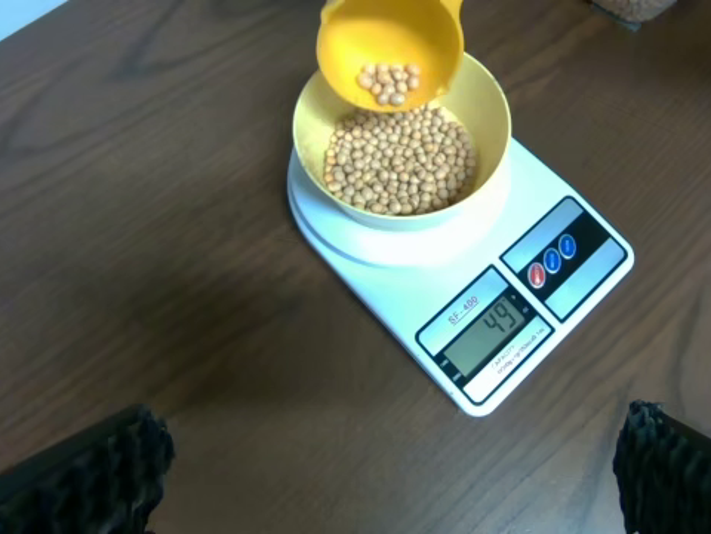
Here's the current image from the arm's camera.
**After a 100 mm push forward along its pointing axis, is the end effector still shy of the white scale near <479, 287>? (yes/no)**
yes

**After a 490 mm push forward along its pointing axis, is the end effector still shy of the bowl near <476, 103>? (yes/no)**
no

**After a 100 mm push forward along its pointing axis, is the end effector still shy of the scoop near <403, 31>? (yes/no)**
yes

**I need to center on the white scale near <479, 287>. Shift left or right? Tell me briefly.**
right

**Sideways distance, fingertips to the bowl near <476, 103>? Tell me briefly.**
From here, 49 mm right.

**In the camera's picture, would you move the gripper up or down to point at the scoop near <403, 31>? Tell me briefly.**
It's up.

